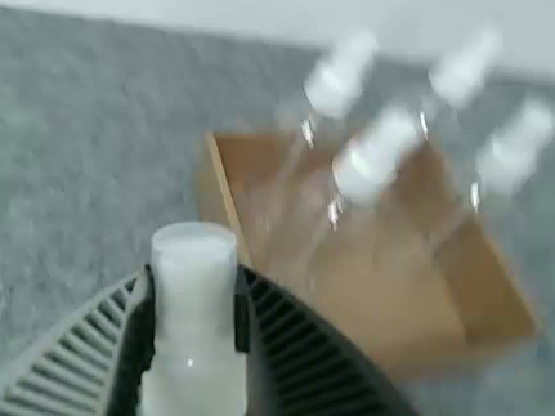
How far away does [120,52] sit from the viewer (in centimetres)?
42.0

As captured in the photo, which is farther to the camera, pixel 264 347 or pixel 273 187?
pixel 273 187

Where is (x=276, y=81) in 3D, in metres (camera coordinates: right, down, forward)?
(-0.001, -0.097, 0.444)

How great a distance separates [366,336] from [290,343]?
254 millimetres

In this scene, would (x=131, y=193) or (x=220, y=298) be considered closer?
(x=220, y=298)

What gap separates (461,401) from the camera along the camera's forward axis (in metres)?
0.33

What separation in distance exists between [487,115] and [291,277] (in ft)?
0.81

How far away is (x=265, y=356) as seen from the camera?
4.05 inches

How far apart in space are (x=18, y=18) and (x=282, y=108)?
0.664ft

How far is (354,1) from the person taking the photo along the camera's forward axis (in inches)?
19.40

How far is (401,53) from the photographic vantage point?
1.746ft

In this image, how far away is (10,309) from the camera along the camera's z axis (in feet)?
0.97

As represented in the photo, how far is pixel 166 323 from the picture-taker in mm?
132

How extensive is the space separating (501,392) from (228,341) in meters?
0.26

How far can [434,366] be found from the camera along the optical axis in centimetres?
32.5

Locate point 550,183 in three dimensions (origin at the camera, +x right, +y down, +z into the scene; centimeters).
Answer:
(20.5, -1.9, 45.6)

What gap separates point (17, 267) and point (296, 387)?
0.863 feet

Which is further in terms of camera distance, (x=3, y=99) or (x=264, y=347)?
(x=3, y=99)

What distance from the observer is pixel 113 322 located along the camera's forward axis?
4.19 inches

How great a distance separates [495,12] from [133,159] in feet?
1.11

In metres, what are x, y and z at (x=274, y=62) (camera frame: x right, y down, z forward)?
(-0.002, -0.114, 0.455)
